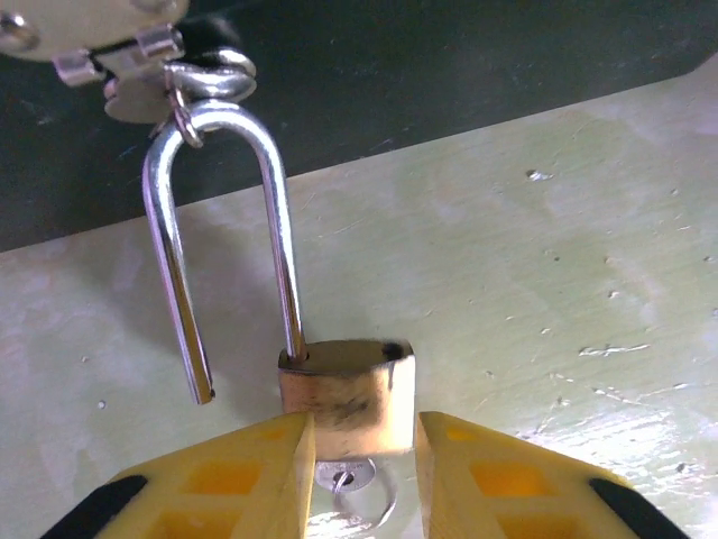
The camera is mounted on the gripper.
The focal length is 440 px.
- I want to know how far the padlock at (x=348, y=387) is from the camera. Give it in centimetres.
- About 10 cm
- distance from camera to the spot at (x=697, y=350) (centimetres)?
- About 11 cm
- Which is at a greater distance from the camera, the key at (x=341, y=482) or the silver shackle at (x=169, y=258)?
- The key
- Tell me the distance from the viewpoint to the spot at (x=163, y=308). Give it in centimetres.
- About 12 cm
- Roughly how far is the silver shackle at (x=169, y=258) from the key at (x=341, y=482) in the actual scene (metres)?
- About 0.07 m
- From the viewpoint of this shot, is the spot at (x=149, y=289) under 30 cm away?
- Yes
